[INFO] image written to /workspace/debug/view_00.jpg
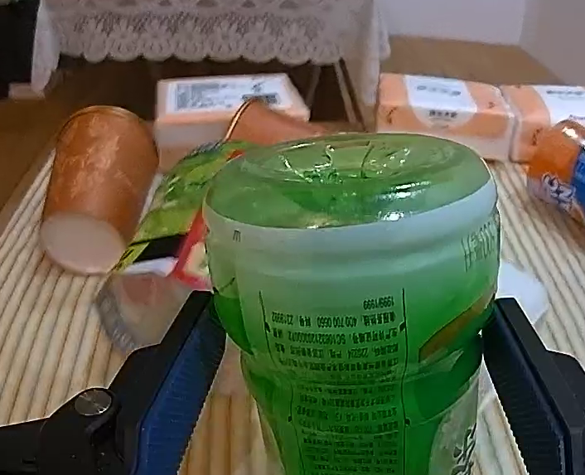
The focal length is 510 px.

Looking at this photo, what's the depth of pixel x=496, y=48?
165.1 cm
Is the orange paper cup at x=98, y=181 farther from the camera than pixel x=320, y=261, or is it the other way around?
the orange paper cup at x=98, y=181
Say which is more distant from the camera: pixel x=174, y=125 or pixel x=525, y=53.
pixel x=525, y=53
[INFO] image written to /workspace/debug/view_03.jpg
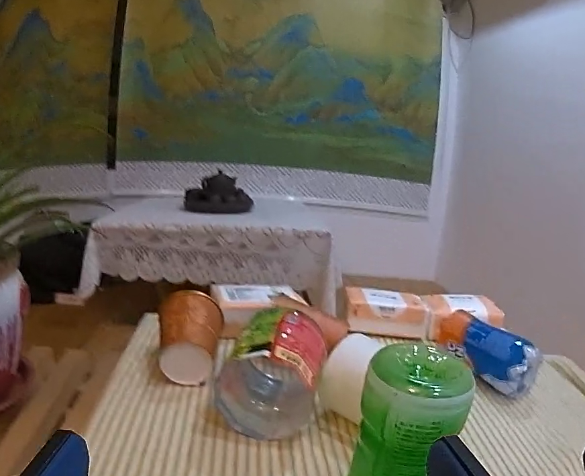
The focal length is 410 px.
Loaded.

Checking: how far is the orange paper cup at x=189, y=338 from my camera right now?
37.1 cm
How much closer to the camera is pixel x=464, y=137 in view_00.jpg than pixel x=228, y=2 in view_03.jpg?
127.4 cm
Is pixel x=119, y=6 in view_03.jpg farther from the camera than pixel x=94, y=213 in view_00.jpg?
yes
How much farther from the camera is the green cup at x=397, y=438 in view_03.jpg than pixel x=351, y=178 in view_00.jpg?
10.8 cm
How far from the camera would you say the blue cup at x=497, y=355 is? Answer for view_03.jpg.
41.0 cm
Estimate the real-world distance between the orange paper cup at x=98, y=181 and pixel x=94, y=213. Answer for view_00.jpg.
2.1 cm
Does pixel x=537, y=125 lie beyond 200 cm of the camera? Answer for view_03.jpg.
no
